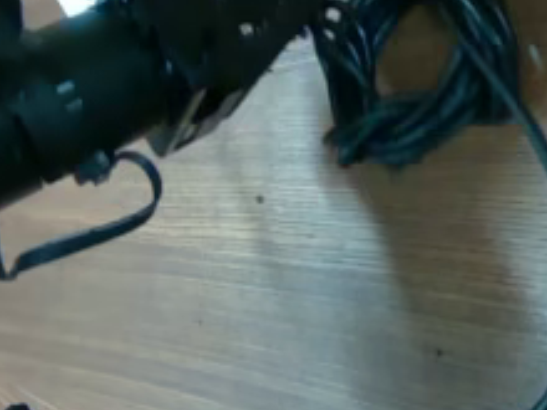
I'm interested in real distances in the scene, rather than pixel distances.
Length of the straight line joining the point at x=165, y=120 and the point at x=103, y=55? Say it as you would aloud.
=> four centimetres
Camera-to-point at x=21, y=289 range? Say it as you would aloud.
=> sixty-six centimetres
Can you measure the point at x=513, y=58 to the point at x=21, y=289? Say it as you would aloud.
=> forty-five centimetres
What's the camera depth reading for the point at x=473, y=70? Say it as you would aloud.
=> thirty-three centimetres
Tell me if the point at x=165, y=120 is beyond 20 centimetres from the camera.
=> yep
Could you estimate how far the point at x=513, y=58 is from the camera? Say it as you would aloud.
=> thirty-two centimetres
